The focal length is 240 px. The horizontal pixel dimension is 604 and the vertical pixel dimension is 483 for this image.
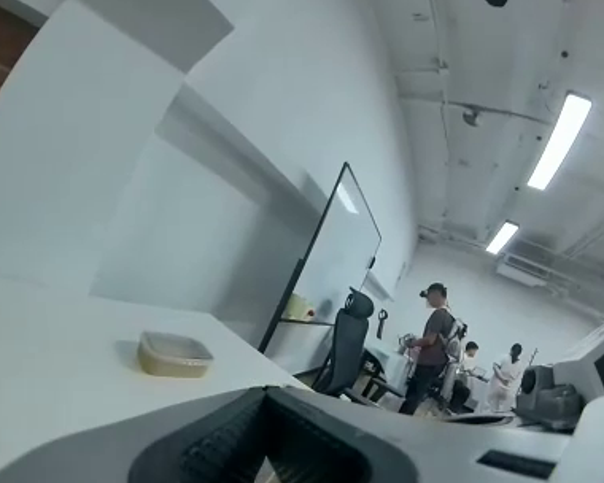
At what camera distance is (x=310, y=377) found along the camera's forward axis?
2.60 metres

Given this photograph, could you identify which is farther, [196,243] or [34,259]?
[196,243]

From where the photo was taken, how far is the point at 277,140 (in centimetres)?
103.2

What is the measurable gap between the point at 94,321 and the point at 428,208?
181.16 inches

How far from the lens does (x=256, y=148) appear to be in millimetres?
957

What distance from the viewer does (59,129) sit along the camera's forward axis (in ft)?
1.22

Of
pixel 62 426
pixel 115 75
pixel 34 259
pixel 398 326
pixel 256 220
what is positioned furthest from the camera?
pixel 398 326

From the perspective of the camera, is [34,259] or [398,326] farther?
[398,326]

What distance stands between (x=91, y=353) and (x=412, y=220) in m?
4.48

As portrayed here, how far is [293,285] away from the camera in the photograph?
3.738 ft

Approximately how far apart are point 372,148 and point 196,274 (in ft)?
5.41

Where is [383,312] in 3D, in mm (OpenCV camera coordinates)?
(1309, 1081, 3650)

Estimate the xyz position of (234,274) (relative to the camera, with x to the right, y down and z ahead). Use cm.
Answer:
(-36.0, 17.2, 123.8)

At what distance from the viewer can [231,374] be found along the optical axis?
1.714ft

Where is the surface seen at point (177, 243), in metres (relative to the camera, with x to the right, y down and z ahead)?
(-0.518, 0.001, 0.916)

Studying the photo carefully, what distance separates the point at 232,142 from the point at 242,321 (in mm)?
1027

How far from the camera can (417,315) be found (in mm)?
4333

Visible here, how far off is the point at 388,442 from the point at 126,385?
44.1cm

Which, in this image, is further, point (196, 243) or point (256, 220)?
point (256, 220)

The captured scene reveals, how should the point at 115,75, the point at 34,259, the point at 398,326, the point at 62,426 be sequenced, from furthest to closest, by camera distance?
1. the point at 398,326
2. the point at 115,75
3. the point at 34,259
4. the point at 62,426

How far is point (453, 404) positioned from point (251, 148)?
472.8 centimetres

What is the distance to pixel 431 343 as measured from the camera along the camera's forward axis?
222.4 cm

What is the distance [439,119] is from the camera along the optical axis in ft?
7.43
